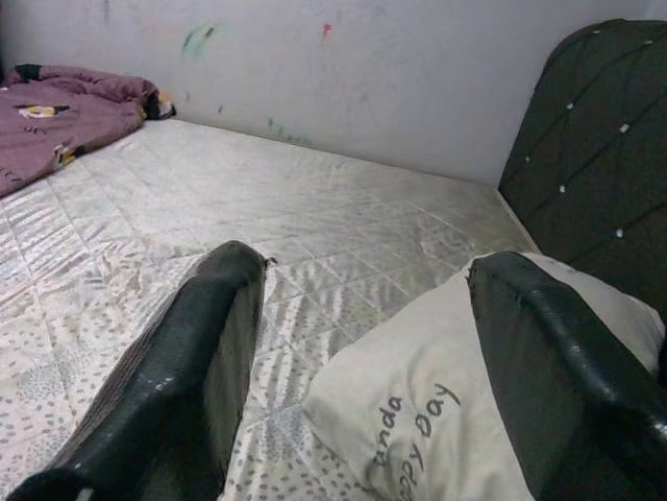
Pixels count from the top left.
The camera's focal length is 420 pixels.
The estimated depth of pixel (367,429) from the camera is 44 cm.
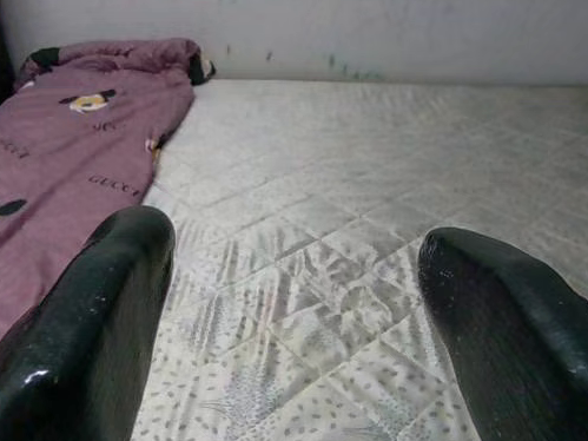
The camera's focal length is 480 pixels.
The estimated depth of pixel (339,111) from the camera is 120 cm.
